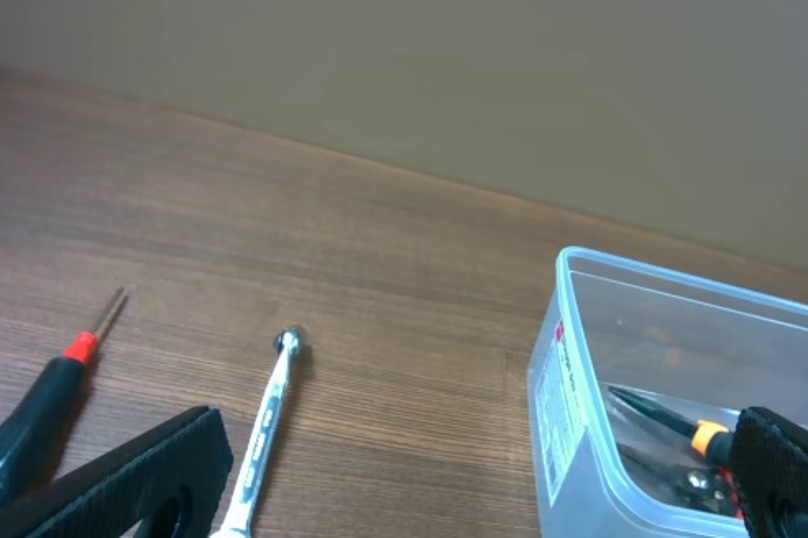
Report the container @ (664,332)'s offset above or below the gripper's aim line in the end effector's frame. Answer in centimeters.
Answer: down 14.4 cm
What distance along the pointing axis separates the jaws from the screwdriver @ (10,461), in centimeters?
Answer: 8.4 cm
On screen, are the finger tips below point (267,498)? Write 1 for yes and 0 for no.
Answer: 0
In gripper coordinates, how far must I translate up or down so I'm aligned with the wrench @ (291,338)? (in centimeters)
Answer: down 11.5 cm
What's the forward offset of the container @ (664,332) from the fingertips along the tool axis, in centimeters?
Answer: 23.3 cm
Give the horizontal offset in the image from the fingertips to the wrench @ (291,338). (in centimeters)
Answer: left 11.4 cm
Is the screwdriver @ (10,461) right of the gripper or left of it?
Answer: left
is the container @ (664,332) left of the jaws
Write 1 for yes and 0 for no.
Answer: 0
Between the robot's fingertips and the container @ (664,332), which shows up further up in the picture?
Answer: the container @ (664,332)
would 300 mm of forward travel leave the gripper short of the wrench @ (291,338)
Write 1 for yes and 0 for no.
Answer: 0
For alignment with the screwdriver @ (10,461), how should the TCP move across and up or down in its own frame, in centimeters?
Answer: left 19.3 cm / down 10.3 cm
